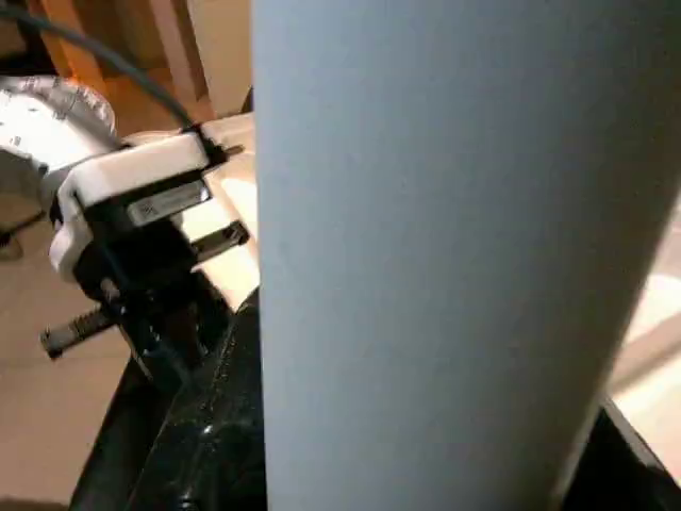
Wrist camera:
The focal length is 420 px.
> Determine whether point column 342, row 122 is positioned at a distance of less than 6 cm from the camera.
yes
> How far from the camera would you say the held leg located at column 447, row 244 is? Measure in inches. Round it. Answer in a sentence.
In camera coordinates, the held leg located at column 447, row 244 has a depth of 2 in.
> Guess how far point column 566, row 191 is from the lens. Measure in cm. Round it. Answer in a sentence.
The range from the camera to point column 566, row 191 is 4 cm.
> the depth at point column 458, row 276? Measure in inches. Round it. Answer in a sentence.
Relative to the camera, point column 458, row 276 sits at a depth of 2 in.
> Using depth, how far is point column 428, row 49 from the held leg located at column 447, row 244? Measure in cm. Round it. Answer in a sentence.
The distance separating point column 428, row 49 and the held leg located at column 447, row 244 is roughly 2 cm.
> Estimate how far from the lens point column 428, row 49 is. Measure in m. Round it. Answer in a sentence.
The distance between the lens and point column 428, row 49 is 0.04 m.
